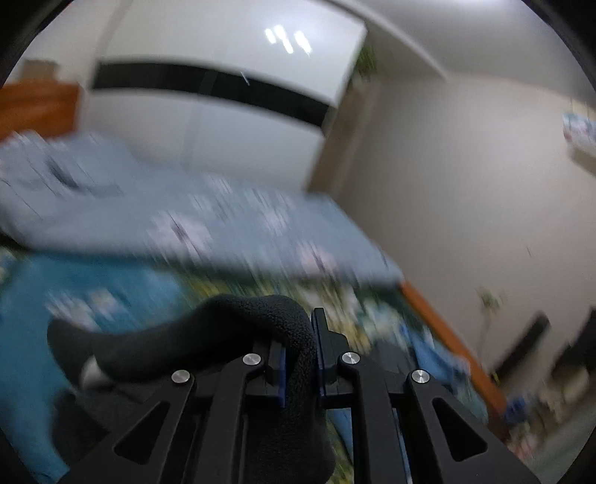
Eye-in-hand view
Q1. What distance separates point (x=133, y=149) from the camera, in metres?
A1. 1.277 m.

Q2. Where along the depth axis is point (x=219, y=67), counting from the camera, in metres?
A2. 1.177 m.

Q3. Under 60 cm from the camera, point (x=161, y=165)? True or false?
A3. False.

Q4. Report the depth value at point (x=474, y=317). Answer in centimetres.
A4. 138.6 cm.

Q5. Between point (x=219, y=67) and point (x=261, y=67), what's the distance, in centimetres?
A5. 31.7 cm.

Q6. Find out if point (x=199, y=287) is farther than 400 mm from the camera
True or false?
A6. True.

